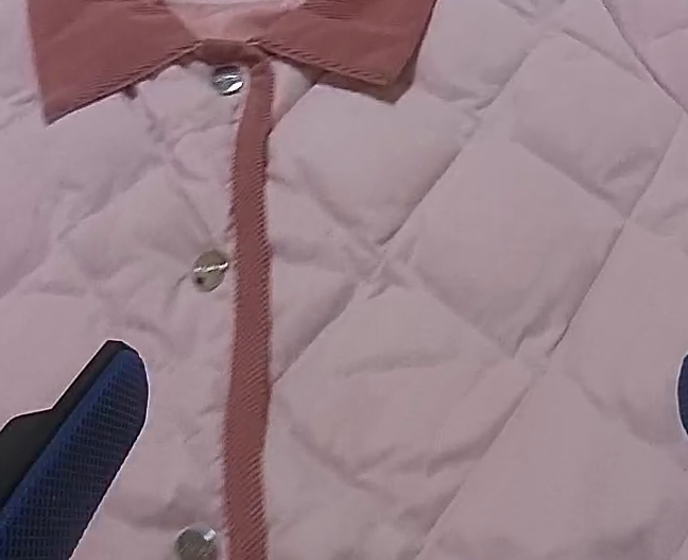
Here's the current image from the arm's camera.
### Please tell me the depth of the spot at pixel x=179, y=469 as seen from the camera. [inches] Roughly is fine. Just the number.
8

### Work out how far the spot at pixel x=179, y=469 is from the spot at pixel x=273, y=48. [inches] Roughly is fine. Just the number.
7

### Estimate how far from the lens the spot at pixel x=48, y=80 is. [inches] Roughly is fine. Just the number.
11

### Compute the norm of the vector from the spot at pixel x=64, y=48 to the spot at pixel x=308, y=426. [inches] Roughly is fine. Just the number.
8

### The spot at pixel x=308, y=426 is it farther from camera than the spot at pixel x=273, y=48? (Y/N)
N.

